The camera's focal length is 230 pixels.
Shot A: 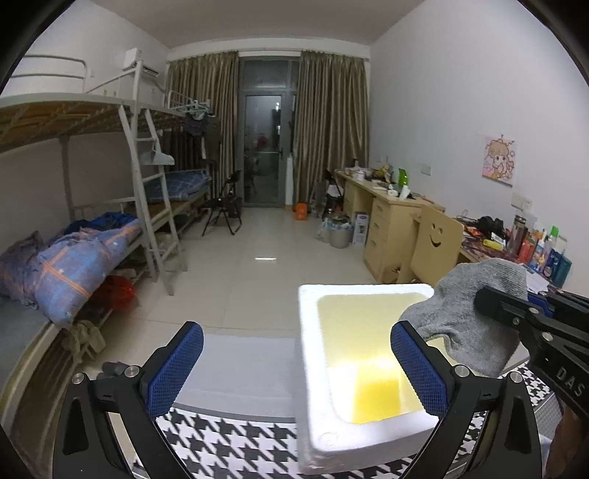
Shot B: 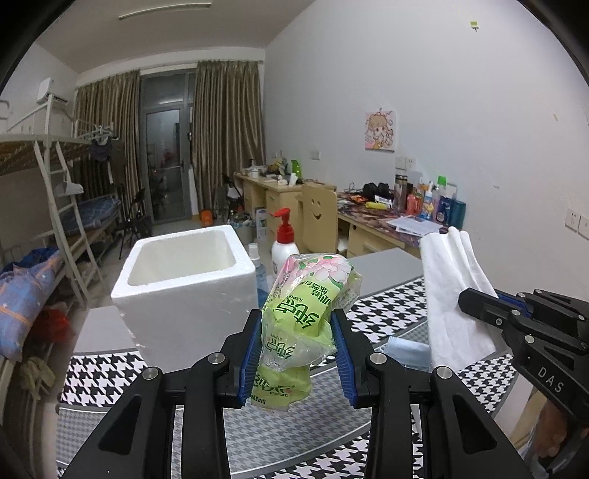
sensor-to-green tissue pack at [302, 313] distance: 9.7 centimeters
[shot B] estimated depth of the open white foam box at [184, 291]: 21.4 centimeters
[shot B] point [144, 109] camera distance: 243.7 centimeters
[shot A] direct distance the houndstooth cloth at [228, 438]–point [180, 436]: 6.6 centimeters
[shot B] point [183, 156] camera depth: 310.2 centimeters
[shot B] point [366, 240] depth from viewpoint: 100.1 centimeters
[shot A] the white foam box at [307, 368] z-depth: 15.5 centimeters
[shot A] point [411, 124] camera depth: 193.4 centimeters
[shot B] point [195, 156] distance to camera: 304.2 centimeters
